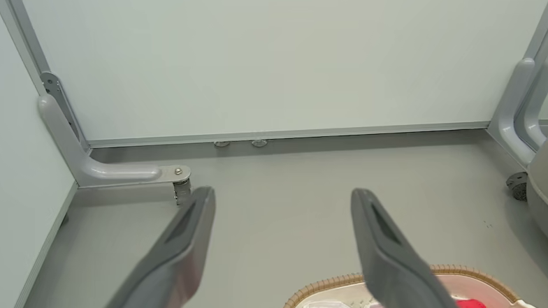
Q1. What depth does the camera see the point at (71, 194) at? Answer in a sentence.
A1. Measured from the camera, the point at (71, 194) is 0.611 m away.

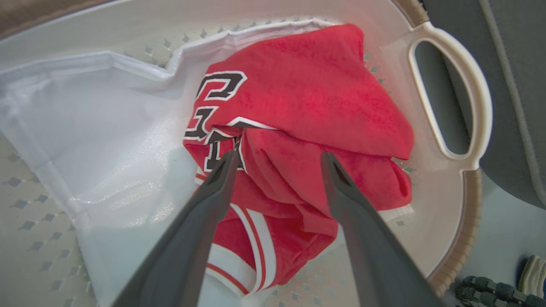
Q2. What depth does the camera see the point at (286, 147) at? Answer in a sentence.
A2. Measured from the camera, the point at (286, 147) is 0.137 m away.

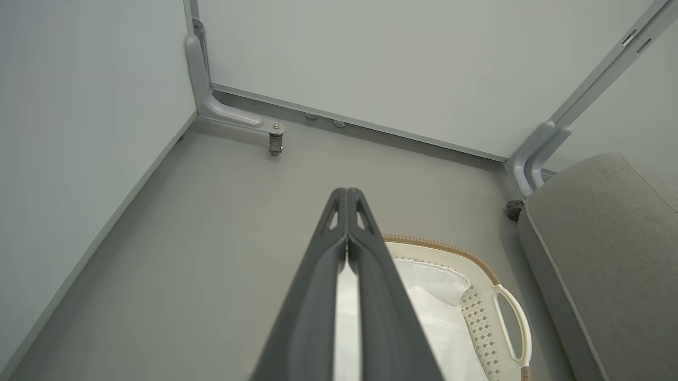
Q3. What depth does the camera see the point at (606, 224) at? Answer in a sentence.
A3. Measured from the camera, the point at (606, 224) is 0.442 m away.

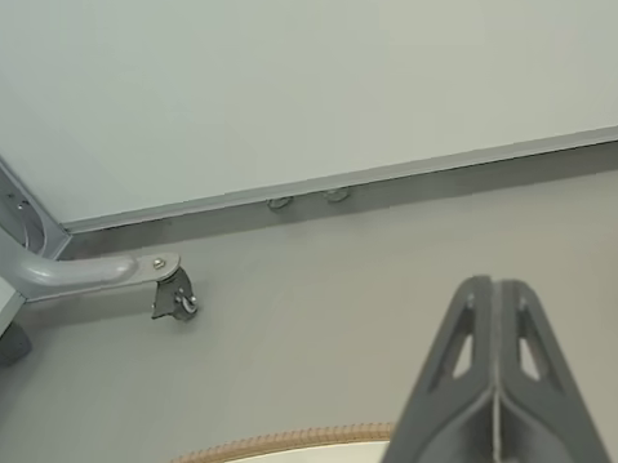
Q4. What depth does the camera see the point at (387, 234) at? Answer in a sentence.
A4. Measured from the camera, the point at (387, 234) is 0.829 m away.

